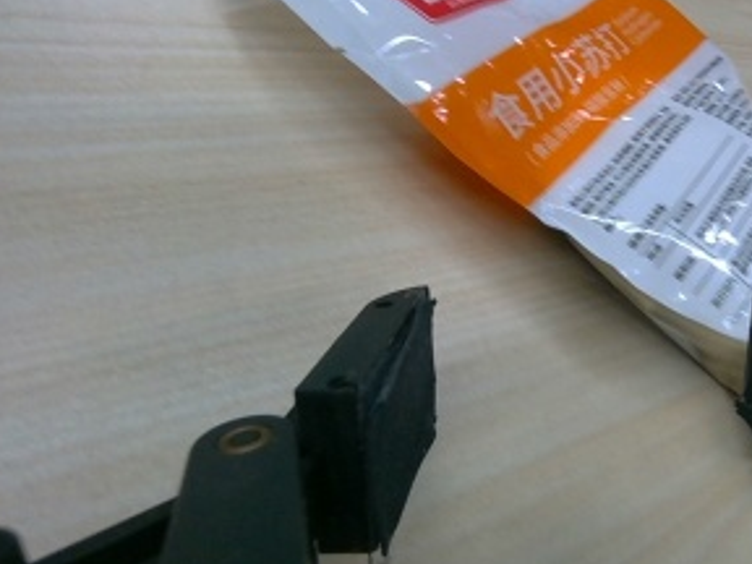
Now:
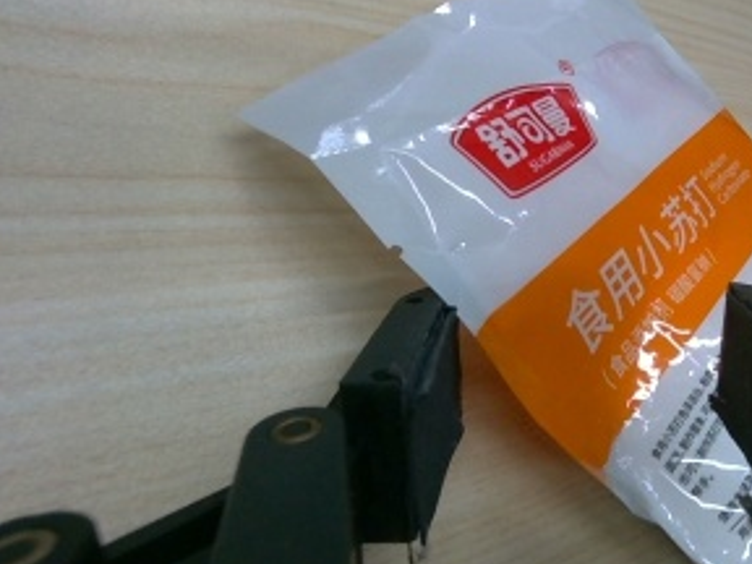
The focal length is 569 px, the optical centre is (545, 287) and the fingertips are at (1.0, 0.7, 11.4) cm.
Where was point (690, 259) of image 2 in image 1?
[604, 82]
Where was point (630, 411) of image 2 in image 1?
[554, 179]
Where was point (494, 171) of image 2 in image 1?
[417, 5]
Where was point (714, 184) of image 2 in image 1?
[626, 30]
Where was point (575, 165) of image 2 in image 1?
[490, 8]
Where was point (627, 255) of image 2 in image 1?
[543, 73]
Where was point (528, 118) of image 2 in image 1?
out of view
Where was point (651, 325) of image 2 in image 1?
[569, 126]
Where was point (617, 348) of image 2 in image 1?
[538, 138]
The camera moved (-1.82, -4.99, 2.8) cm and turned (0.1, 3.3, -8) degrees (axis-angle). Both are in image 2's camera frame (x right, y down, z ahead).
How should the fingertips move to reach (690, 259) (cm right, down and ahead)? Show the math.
Match in image 1: (604, 82)
Lens distortion: small
Corrected for the turn = (604, 82) rotated by (-0.1, -3.3, 8) degrees = (599, 92)
Shift in y = 92 - 259 = -167 px
Pixels from centre = 92 - 287 = -195 px
Depth = (focal length * move down - pixels from centre * move ahead) / shift = (569 * (-4.99) - (-195) * 2.8) / (-167) = (-2839.31 - (-546)) / (-167) = -2293.31 / (-167) = 13.7 cm
Right of the camera = (x - centre x) * depth / focal length = (690 - 545) * 13.7 / 569 = 3.5 cm
Down from the camera = (y - centre y) * depth / focal length = (259 - 287) * 13.7 / 569 = -0.7 cm
Offset = (right, down, depth) - fingertips = (3.5, -0.7, 13.7) - (1.0, 0.7, 11.4) = (2.5, -1.4, 2.3) cm
Is that point where the fingertips would close? no
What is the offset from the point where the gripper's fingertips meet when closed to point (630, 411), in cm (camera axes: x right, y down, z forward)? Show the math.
Match in image 1: (554, 179)
Lens distortion: small
Corrected for the turn = (554, 179) rotated by (-0.1, -3.3, 8) degrees = (536, 180)
Shift in y = 180 - 411 = -231 px
Pixels from centre = 180 - 287 = -107 px
Depth = (focal length * move down - pixels from centre * move ahead) / shift = (569 * (-4.99) - (-107) * 2.8) / (-231) = (-2839.31 - (-299.6)) / (-231) = -2539.71 / (-231) = 11.0 cm
Right of the camera = (x - centre x) * depth / focal length = (630 - 545) * 11.0 / 569 = 1.6 cm
Down from the camera = (y - centre y) * depth / focal length = (411 - 287) * 11.0 / 569 = 2.4 cm
Offset = (right, down, depth) - fingertips = (1.6, 2.4, 11.0) - (1.0, 0.7, 11.4) = (0.6, 1.7, -0.4) cm
Is that point where the fingertips would close? maybe
